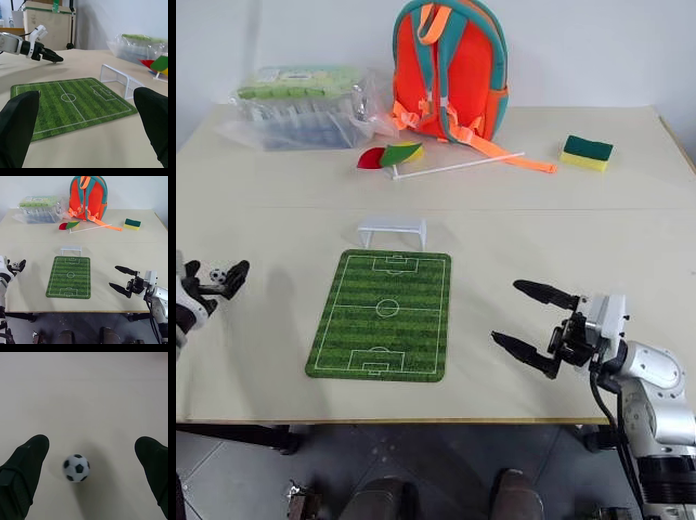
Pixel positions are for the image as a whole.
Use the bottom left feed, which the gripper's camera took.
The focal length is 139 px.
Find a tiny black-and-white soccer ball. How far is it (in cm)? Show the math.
Pixel: (76, 468)
Opposite edges: (70, 455), (82, 480)
Span in pixels = √((82 - 70)² + (480 - 455)²) = 28 px
True span ≈ 2.3 cm
Distance = focal length × true span / span in pixels = 139 × 2.3 / 28 = 11.4 cm
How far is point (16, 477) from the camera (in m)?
0.061
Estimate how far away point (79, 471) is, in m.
0.110
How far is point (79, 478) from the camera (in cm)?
10.8
